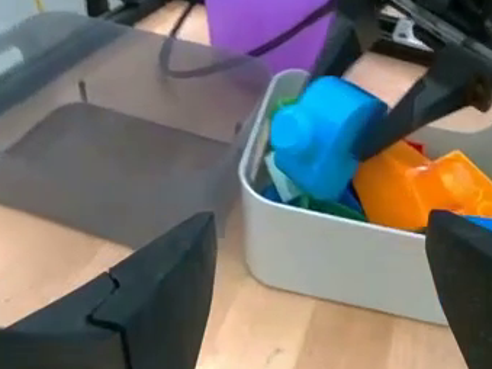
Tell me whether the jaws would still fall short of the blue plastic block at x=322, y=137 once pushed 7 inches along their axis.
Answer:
No.
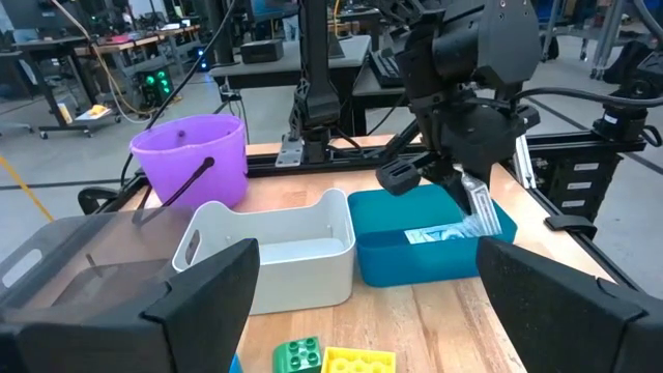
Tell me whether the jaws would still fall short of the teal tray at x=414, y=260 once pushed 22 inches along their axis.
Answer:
No.
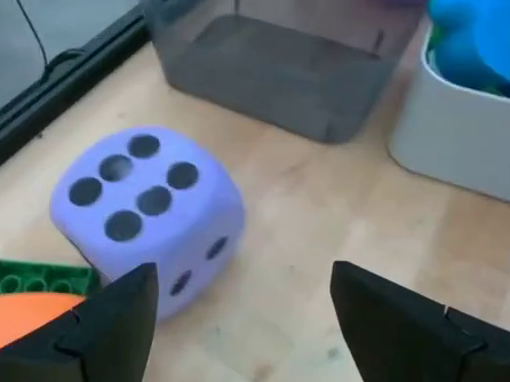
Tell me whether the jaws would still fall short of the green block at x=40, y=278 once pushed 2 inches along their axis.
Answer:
Yes.
